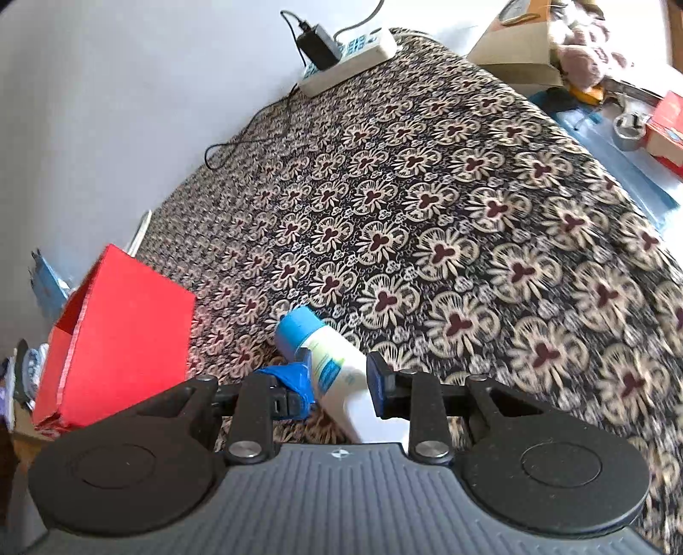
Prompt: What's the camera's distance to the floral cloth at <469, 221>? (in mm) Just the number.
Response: 201

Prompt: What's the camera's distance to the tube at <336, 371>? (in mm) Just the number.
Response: 173

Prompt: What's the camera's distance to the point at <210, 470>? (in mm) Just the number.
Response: 47

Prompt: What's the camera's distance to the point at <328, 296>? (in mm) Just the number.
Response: 243

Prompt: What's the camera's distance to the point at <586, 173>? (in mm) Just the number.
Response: 160

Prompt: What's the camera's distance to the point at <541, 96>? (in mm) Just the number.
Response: 344

